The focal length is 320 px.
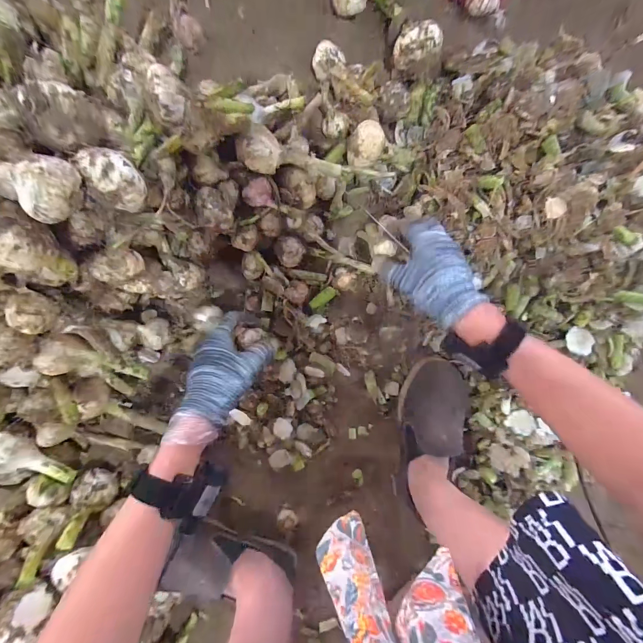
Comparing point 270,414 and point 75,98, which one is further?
point 270,414

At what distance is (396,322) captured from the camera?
1.542 feet

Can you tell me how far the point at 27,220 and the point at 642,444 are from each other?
529 millimetres

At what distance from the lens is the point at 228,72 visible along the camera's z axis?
430 mm

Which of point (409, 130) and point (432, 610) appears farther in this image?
point (409, 130)

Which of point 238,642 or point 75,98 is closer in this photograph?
point 75,98

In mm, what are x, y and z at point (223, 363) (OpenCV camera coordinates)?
(-104, 44, 336)

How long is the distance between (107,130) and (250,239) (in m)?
0.17

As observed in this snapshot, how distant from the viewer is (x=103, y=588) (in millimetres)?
251

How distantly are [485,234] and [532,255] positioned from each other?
0.07 metres

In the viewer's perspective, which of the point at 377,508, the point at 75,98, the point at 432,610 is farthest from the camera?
the point at 377,508

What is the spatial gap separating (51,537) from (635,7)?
1.11m

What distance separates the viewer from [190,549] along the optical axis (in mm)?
507

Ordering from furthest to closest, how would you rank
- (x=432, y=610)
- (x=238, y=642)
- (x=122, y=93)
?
(x=238, y=642)
(x=122, y=93)
(x=432, y=610)

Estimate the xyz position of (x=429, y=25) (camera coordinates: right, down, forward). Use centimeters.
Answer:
(13.0, -35.7, 38.1)

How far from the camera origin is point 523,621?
231 millimetres

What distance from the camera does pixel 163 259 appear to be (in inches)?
15.43

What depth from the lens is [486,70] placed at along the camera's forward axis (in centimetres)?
42.0

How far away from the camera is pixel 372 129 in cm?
39.2

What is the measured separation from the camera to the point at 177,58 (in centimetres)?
37.1

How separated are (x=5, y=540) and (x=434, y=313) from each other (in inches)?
22.94

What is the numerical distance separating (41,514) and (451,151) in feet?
2.31

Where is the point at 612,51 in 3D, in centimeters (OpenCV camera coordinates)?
(43.7, -40.6, 47.6)
